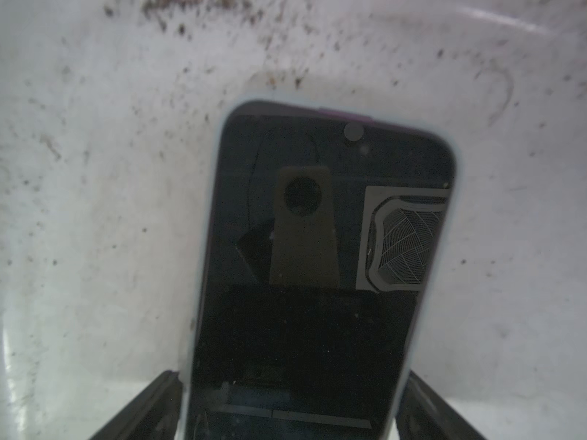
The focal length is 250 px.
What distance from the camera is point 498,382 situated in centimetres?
8.8

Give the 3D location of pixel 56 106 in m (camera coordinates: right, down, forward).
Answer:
(-0.079, -0.035, 0.081)

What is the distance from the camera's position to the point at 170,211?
0.272 feet

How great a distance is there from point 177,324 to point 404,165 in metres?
0.094

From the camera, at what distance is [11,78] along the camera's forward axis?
0.080m

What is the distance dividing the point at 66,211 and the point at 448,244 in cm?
13.2

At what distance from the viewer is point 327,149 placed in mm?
80

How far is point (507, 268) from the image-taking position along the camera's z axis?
84mm

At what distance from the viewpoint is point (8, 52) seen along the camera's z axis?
7.9 centimetres

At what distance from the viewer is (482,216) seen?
0.082 m

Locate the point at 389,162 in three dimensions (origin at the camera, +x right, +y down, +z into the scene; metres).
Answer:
(0.031, -0.017, 0.081)

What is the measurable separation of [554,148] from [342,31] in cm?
7.3

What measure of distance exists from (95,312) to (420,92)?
13.2 centimetres

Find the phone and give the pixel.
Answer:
(320, 247)

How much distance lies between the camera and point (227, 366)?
0.085 metres
